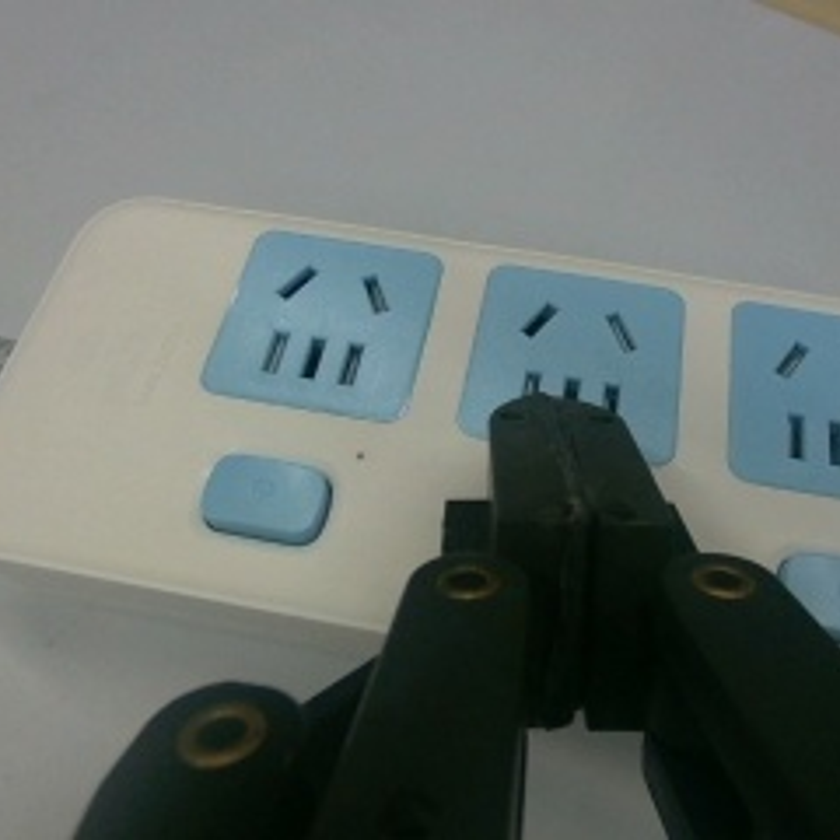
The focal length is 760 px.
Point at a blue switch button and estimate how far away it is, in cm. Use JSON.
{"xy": [264, 502], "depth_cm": 11.1}
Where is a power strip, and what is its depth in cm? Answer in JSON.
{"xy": [222, 446], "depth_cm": 11.6}
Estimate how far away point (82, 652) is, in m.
0.130
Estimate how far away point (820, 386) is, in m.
0.122
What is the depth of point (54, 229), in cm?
17.4
